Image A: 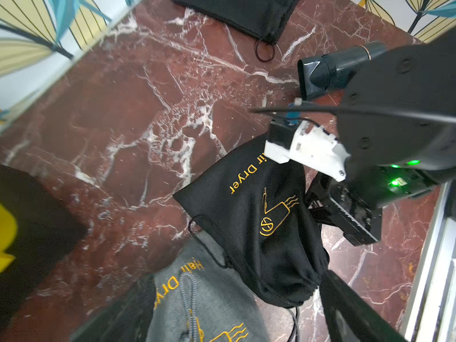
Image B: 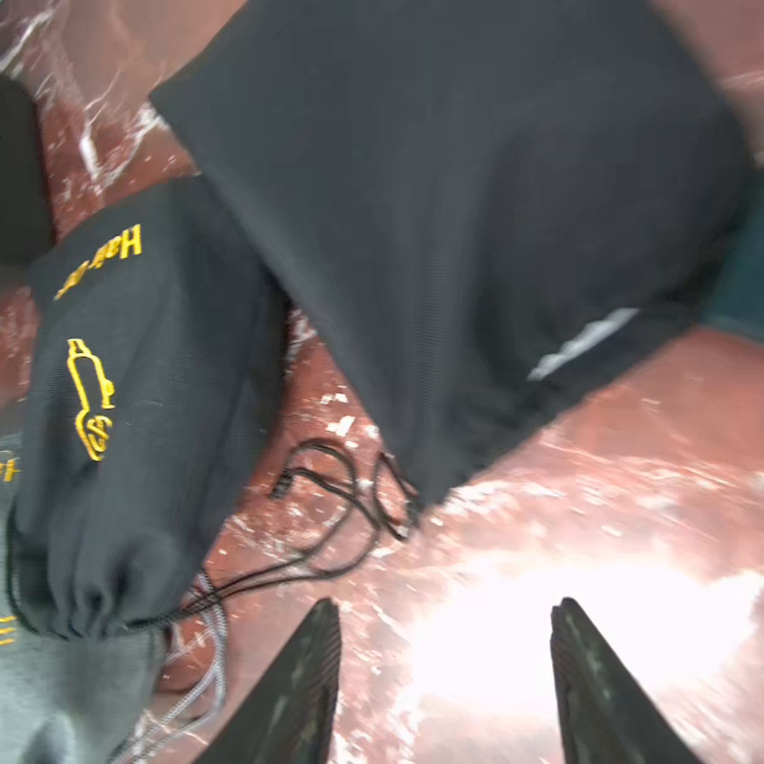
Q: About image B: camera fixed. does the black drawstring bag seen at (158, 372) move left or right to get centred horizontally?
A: right
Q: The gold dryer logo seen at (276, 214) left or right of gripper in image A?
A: right
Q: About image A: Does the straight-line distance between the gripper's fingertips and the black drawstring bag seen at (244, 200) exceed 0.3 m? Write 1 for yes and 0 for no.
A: 0
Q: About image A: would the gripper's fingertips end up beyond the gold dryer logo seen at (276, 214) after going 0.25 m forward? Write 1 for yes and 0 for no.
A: 1
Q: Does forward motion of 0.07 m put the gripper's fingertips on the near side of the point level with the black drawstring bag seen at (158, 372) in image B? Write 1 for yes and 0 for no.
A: 1
